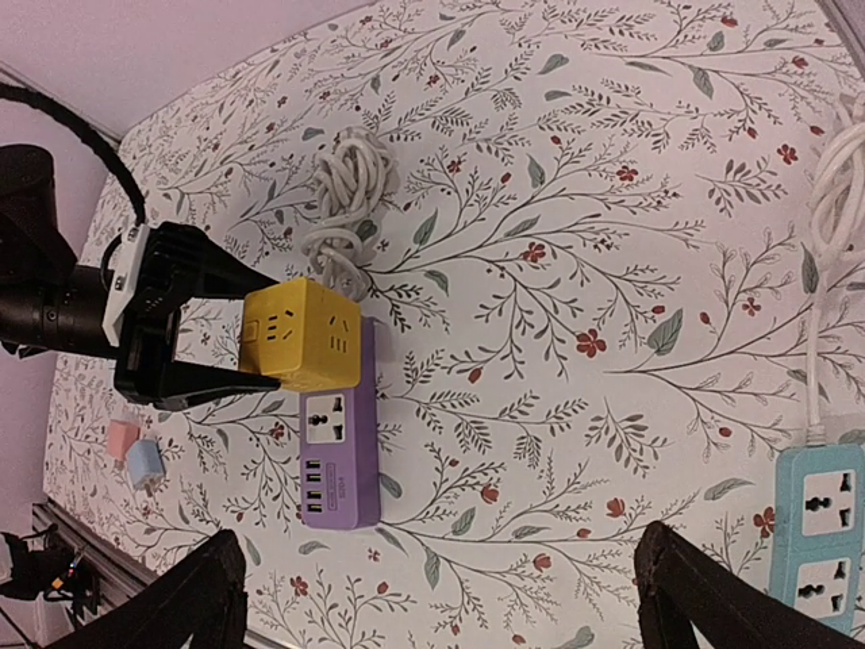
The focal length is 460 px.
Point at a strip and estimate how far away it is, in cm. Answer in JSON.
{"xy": [335, 446], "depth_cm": 30.5}
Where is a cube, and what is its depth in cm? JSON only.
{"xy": [300, 335], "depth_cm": 26.3}
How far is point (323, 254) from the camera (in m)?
0.354
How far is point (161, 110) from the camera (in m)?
0.686
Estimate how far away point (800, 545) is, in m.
0.171
